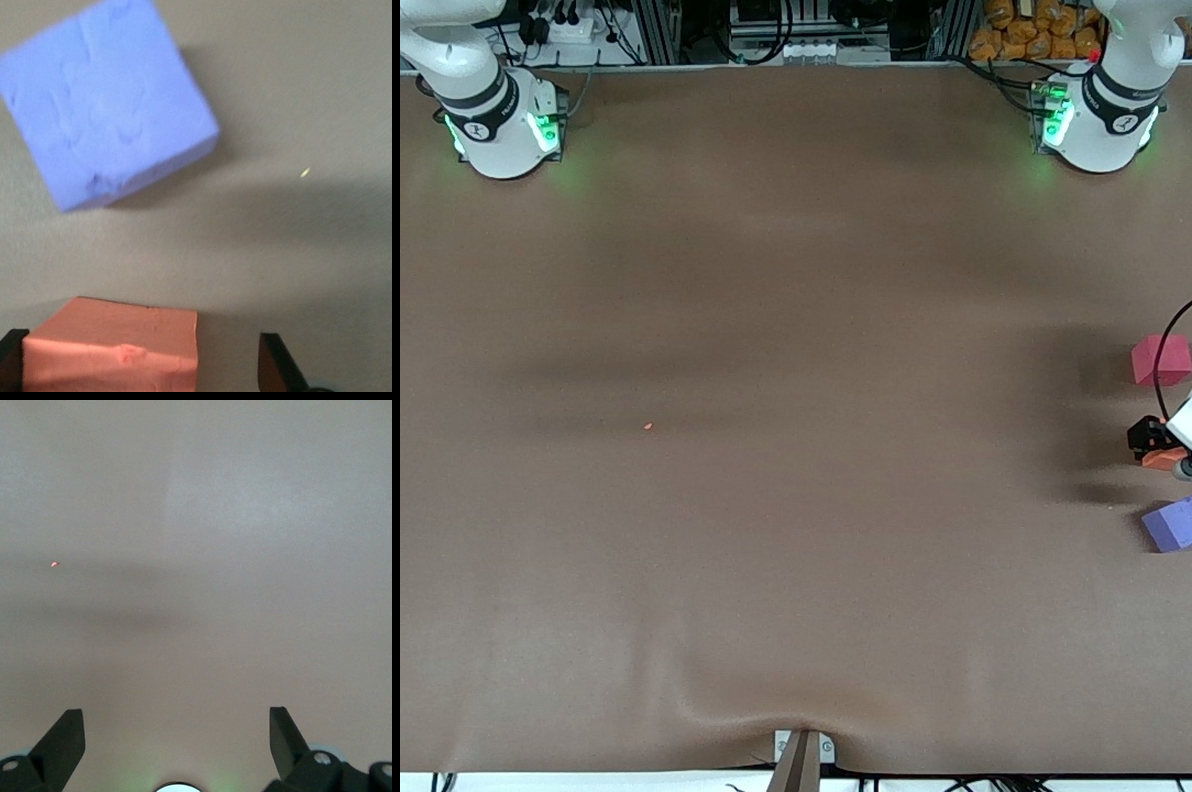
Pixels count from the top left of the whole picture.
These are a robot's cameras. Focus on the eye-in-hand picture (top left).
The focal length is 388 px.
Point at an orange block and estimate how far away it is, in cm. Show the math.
Position in the image: (112, 374)
Endpoints: (23, 371), (197, 371)
Apparent size = 197 - 23 = 174 px
True size: about 6.0 cm
Distance from the camera = focal length * true size / apparent size = 388 * 6.0 / 174 = 13.4 cm
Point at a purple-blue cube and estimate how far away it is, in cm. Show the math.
Position in the image: (103, 95)
Endpoints: (26, 143), (183, 61)
Apparent size = sqrt((183 - 26)^2 + (143 - 61)^2) = 177 px
True size: about 6.0 cm
Distance from the camera = focal length * true size / apparent size = 388 * 6.0 / 177 = 13.2 cm
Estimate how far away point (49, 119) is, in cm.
13.0
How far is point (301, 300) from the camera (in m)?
0.185
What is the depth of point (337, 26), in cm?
18.0
